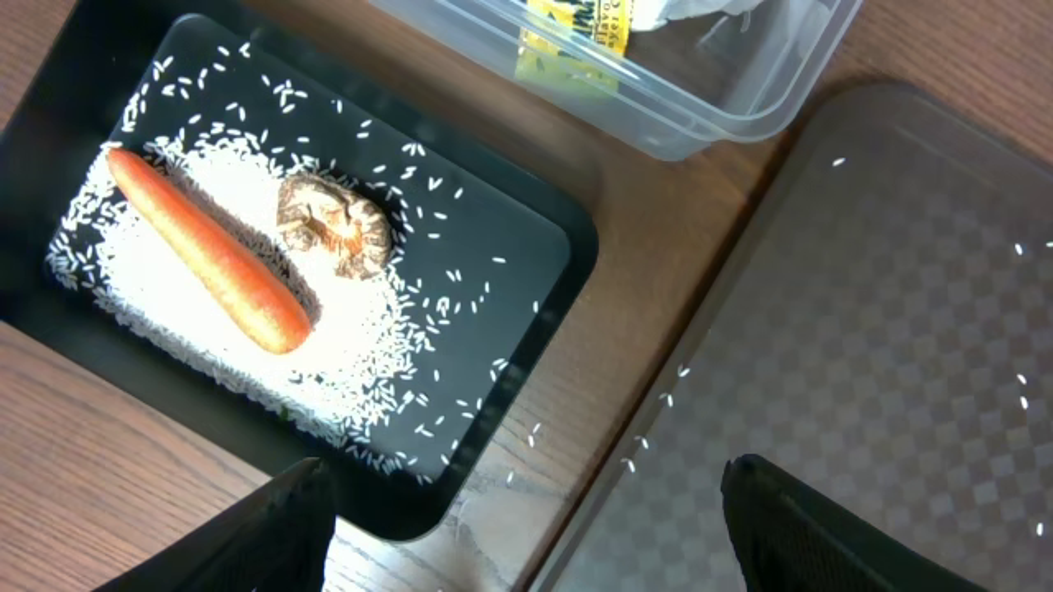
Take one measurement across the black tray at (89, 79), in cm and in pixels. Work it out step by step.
True size ≈ 20.2 cm
Edge pixels: (171, 416), (367, 81)
Size in pixels = √((367 − 171)² + (416 − 81)²) = 388 px
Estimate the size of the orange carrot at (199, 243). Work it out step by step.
True size ≈ 14.0 cm
Edge pixels: (108, 152), (300, 344)
Size in pixels = √((300 − 108)² + (344 − 152)²) = 272 px
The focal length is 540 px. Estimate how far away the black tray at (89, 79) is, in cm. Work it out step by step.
Depth = focal length × true size / size in pixels = 540 × 20.2 / 388 = 28.1 cm
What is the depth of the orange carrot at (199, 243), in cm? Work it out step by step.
Depth = focal length × true size / size in pixels = 540 × 14.0 / 272 = 27.8 cm
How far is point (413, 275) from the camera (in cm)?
28.9
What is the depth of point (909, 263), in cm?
28.9
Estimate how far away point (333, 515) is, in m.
0.098
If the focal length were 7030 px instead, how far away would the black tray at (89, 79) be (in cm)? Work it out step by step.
Depth = focal length × true size / size in pixels = 7030 × 20.2 / 388 = 366.0 cm
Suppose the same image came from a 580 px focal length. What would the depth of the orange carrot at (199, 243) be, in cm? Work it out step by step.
Depth = focal length × true size / size in pixels = 580 × 14.0 / 272 = 29.9 cm
